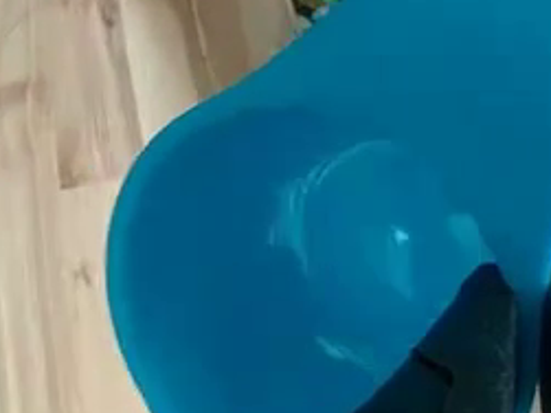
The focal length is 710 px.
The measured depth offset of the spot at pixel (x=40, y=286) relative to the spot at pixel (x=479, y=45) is 29.7 cm.
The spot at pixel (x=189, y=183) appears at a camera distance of 12.8 cm.
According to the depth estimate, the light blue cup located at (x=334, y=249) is 13.0 cm from the camera.
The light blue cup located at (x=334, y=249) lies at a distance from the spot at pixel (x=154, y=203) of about 3.1 cm.
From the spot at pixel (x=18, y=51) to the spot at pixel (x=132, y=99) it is 7.1 cm.
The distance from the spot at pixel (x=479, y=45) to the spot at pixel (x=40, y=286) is 33.3 cm.
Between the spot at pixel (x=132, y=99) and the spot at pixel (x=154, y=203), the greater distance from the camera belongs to the spot at pixel (x=132, y=99).
